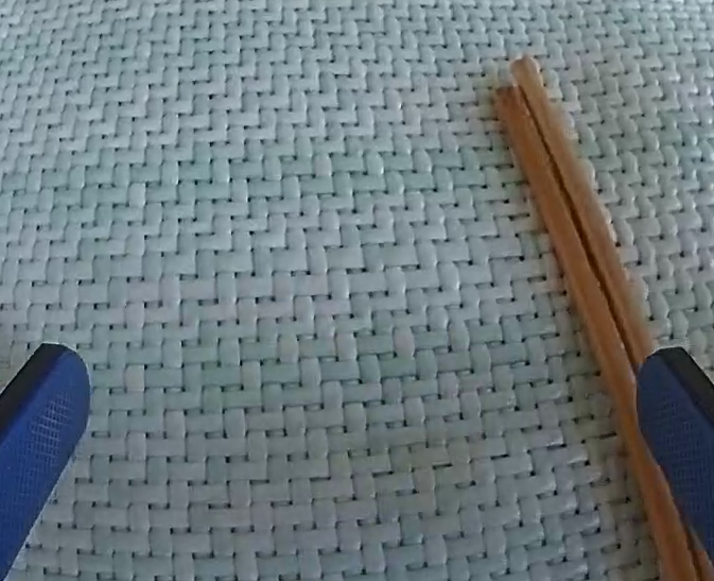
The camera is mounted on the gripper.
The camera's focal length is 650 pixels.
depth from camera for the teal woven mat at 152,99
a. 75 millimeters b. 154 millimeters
b
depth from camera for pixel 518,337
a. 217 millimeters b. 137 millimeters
b
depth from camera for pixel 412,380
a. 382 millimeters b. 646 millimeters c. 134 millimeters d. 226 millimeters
c
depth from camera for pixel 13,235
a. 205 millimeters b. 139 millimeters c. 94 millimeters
b
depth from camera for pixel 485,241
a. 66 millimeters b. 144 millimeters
b
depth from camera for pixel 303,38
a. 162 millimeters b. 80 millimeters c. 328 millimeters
a
